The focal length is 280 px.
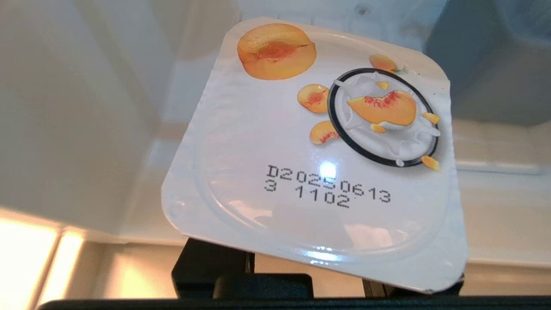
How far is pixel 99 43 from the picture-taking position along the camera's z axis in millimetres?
129

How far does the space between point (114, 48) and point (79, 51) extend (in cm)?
2.3

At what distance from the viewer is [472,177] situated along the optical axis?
0.580 feet

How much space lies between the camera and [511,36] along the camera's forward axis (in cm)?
12.5

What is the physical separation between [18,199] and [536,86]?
0.245 m

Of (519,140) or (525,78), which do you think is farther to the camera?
(519,140)

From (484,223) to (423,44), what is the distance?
0.433ft

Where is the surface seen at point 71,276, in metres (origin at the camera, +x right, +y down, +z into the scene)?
(-0.134, 0.079, 0.181)

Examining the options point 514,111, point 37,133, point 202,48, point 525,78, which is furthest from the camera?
point 202,48

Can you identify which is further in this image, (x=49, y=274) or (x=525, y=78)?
(x=49, y=274)

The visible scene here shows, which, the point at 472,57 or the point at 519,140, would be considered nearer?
the point at 472,57

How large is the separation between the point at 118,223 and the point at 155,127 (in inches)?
2.47

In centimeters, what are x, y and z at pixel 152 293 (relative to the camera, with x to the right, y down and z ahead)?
(-8.8, 9.8, 19.8)

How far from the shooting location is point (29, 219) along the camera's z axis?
4.74 inches

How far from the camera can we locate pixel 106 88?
0.453 feet

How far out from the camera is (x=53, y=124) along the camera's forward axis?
0.113 m

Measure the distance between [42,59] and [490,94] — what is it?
0.218 meters

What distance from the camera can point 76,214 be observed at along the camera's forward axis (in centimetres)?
13.4

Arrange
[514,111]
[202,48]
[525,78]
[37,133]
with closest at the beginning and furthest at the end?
1. [37,133]
2. [525,78]
3. [514,111]
4. [202,48]

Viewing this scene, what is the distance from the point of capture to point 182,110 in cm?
19.2

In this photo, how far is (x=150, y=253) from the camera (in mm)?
206

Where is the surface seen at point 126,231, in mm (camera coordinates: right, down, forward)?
(-88, 45, 165)

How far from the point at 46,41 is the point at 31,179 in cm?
5.3
